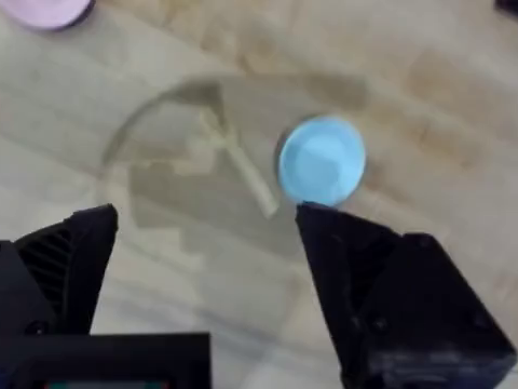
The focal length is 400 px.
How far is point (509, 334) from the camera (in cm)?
42.8
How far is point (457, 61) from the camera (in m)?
0.361
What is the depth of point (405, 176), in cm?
38.0
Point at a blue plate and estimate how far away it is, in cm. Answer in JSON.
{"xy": [323, 150], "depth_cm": 36.2}
